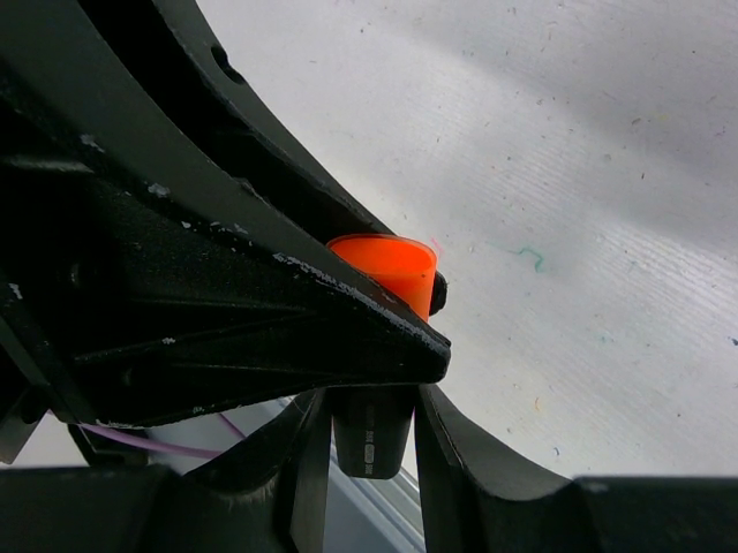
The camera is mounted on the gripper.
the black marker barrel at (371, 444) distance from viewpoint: 14.3 cm
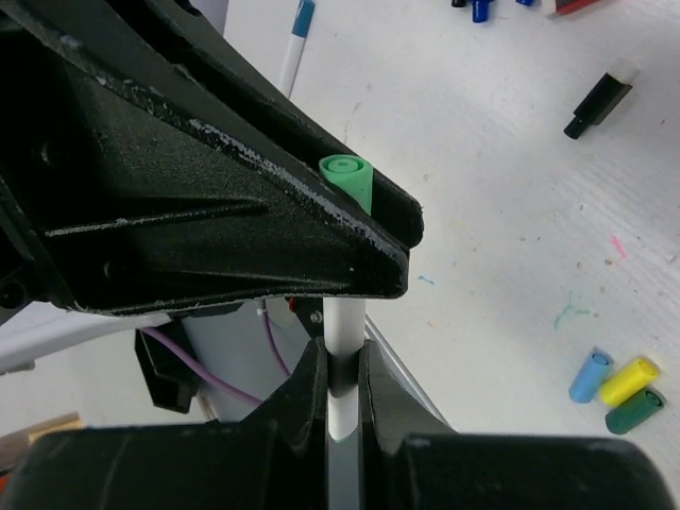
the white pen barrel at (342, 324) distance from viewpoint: 12.5 cm
